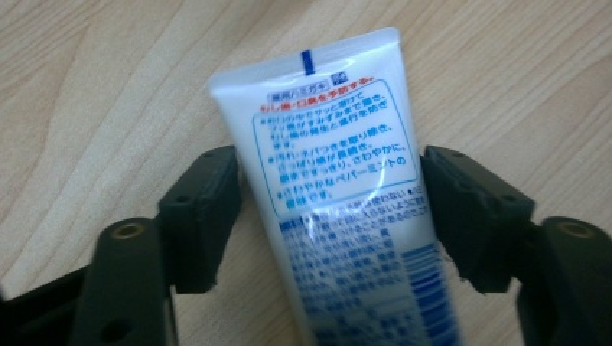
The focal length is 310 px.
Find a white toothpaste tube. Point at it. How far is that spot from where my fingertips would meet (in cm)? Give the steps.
Where the fingertips would meet: at (334, 178), depth ≈ 11.2 cm
White toothpaste tube: at (315, 104), depth ≈ 9.3 cm
Forward = object depth - fingertip depth = 9.3 - 11.2 = -1.9 cm
Right of the fingertips ≈ -0.7 cm
Down from the fingertips ≈ -2.2 cm
Total distance = sqrt(forward^2 + right^2 + down^2) = sqrt((-1.9)^2 + (-0.7)^2 + (-2.2)^2) = 3.0 cm
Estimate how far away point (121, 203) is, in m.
0.107
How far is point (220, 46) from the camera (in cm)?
10.8
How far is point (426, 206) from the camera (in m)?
0.085
